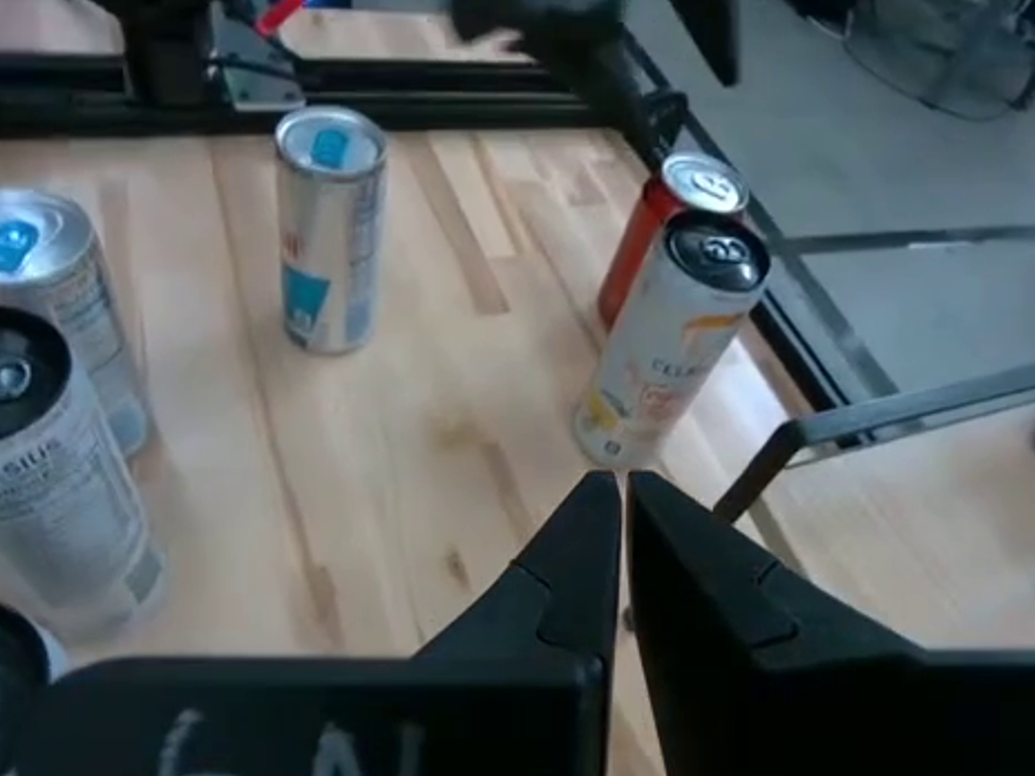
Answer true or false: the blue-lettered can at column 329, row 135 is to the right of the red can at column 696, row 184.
false

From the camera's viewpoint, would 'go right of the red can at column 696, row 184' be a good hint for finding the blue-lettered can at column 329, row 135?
no

